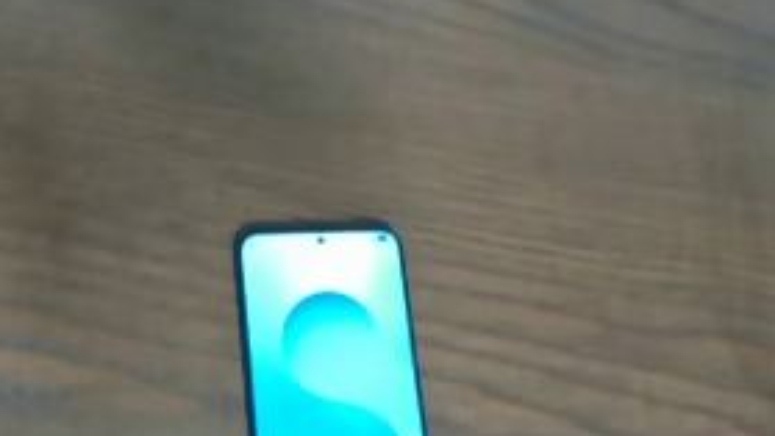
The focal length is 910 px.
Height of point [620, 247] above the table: 0 mm
